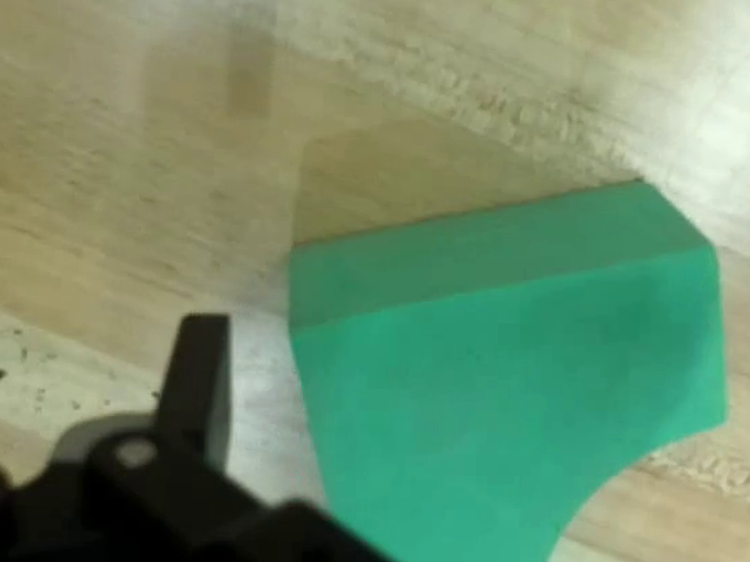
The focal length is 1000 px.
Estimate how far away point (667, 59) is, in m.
0.194
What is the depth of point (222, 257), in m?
0.210
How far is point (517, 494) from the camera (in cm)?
18.5
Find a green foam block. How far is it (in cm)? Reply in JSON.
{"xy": [507, 330], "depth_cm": 17.5}
